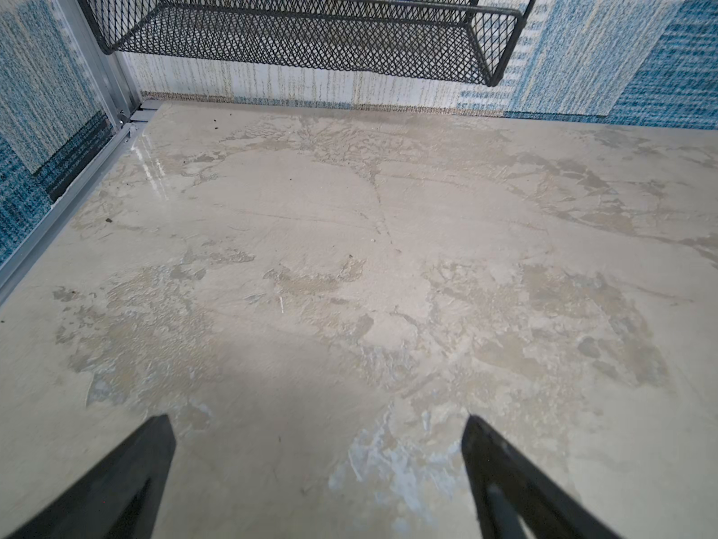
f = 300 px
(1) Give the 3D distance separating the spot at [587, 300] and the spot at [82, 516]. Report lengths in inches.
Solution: 11.0 in or so.
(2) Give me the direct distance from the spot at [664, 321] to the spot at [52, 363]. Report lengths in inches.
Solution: roughly 15.3 in
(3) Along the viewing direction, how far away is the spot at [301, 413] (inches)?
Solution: Looks like 6.4 in.
